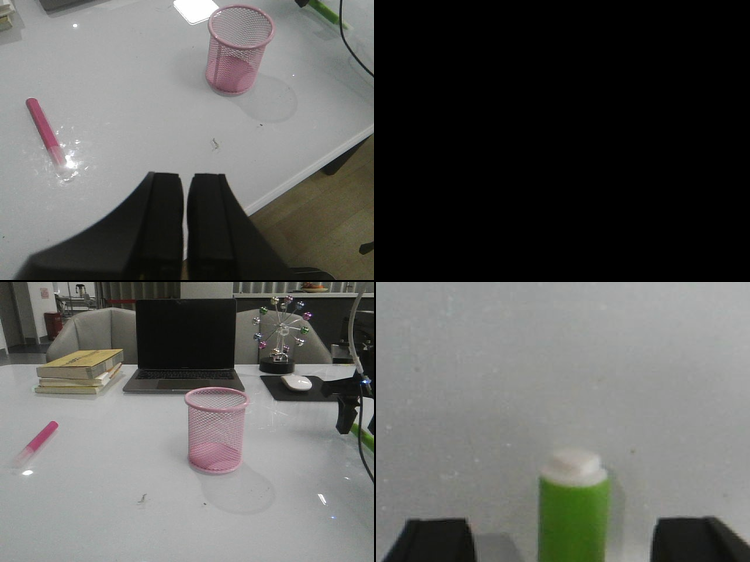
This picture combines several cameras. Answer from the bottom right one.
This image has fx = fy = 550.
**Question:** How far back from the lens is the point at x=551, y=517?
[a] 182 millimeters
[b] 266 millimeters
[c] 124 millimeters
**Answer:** [c] 124 millimeters

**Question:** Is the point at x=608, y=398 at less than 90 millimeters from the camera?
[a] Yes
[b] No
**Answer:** [b] No

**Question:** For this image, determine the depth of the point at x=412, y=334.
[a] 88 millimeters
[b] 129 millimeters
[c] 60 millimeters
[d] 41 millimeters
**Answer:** [b] 129 millimeters

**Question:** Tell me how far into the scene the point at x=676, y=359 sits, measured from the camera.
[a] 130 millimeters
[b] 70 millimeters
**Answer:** [a] 130 millimeters

